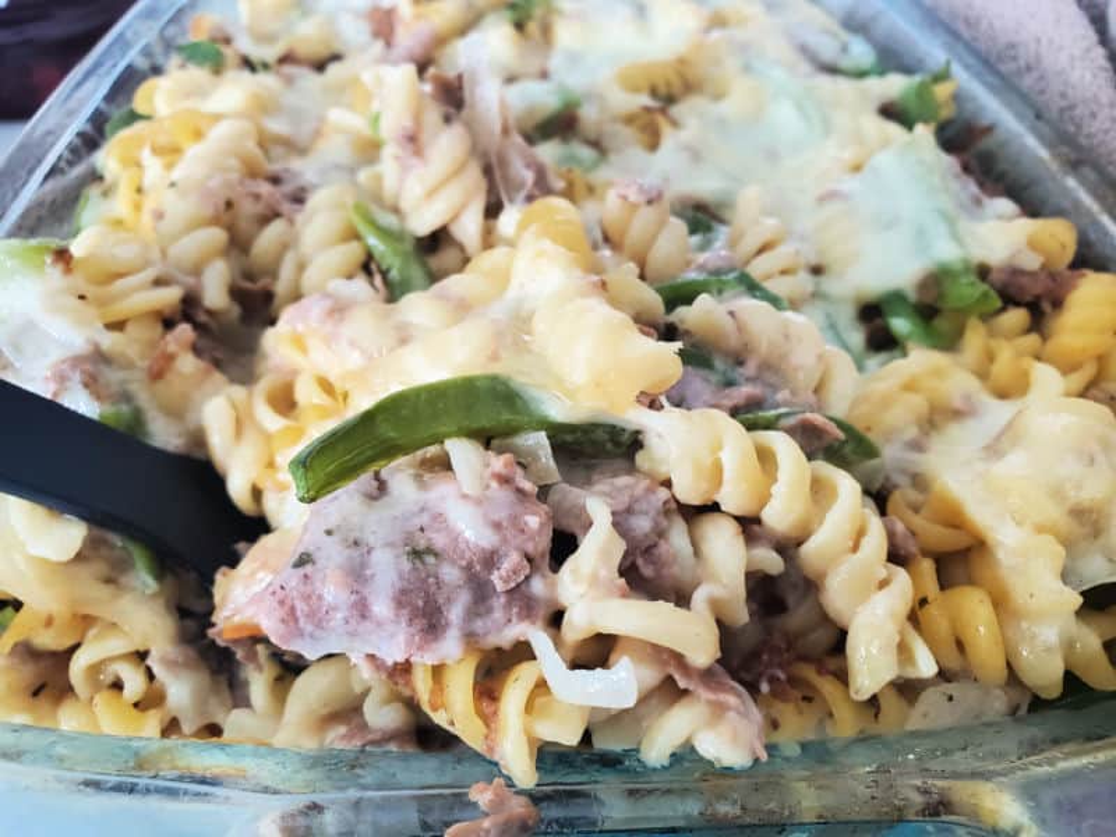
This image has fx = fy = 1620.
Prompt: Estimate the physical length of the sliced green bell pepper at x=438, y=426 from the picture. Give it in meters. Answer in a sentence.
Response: It's 0.047 metres long.

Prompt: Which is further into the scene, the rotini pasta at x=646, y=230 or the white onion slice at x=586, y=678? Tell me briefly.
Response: the rotini pasta

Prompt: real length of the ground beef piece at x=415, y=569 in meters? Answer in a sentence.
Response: That's around 0.042 metres.

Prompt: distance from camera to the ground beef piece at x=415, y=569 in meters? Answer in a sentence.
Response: The camera is 0.215 metres from the ground beef piece at x=415, y=569.

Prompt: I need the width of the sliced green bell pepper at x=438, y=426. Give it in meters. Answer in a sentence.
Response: I'd estimate 0.008 metres.

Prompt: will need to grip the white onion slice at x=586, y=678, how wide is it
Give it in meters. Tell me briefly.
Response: Roughly 0.005 metres.

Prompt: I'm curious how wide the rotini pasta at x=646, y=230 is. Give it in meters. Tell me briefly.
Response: The rotini pasta at x=646, y=230: about 0.011 metres.

